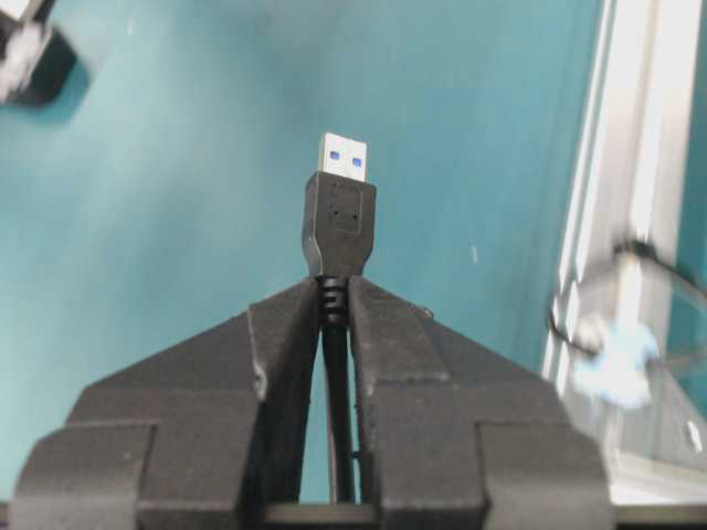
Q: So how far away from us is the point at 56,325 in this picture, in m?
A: 0.242 m
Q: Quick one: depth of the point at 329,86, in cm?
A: 27.5 cm
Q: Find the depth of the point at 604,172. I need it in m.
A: 0.233 m
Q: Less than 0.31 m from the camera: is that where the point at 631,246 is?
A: yes
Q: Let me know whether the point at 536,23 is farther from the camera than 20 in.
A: no
